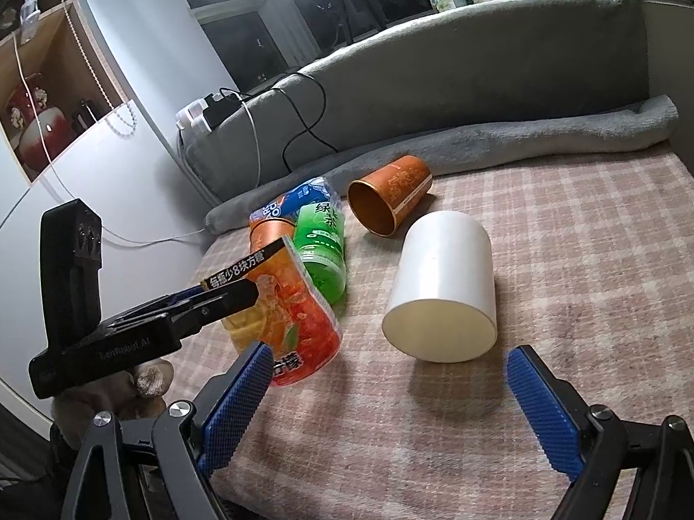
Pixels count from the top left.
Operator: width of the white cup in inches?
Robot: 2.5
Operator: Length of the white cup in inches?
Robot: 4.4
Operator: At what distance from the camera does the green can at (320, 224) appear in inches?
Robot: 12.8
